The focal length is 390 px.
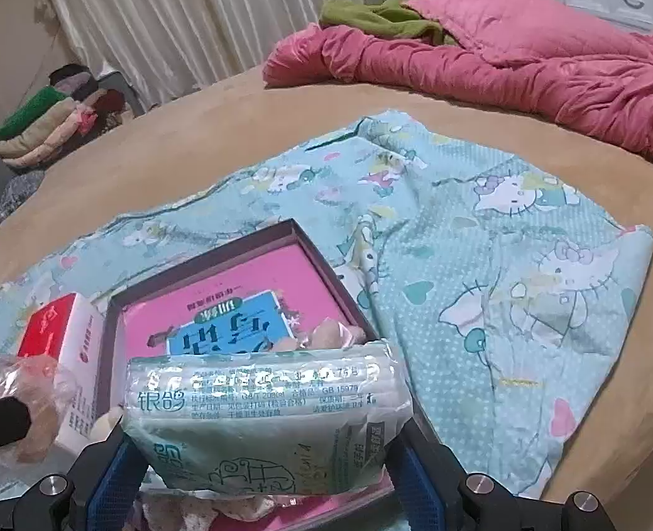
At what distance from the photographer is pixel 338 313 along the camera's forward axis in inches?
13.12

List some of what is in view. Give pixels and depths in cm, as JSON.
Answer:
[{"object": "tissue pack", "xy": [265, 414], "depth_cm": 8.8}]

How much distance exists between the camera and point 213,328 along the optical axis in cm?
35.1

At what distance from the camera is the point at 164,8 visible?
215.2cm

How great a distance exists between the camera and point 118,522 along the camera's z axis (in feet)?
0.225

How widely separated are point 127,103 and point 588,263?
2747 millimetres

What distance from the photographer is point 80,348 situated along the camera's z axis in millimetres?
287

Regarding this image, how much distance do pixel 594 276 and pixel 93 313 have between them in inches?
18.33

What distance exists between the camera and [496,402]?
0.230 metres

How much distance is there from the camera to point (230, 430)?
0.087 metres

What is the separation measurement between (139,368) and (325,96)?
3.064ft

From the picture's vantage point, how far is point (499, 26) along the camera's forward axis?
0.703 m

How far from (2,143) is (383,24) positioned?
1.855 meters

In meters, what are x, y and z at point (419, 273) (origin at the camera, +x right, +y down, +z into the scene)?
(0.084, 0.006, 0.343)

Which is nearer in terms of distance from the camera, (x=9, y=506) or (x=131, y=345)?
(x=9, y=506)

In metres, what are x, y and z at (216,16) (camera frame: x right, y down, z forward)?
(-0.722, -1.854, 2.348)

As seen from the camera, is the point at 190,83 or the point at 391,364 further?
the point at 190,83

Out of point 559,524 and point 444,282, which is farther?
point 444,282
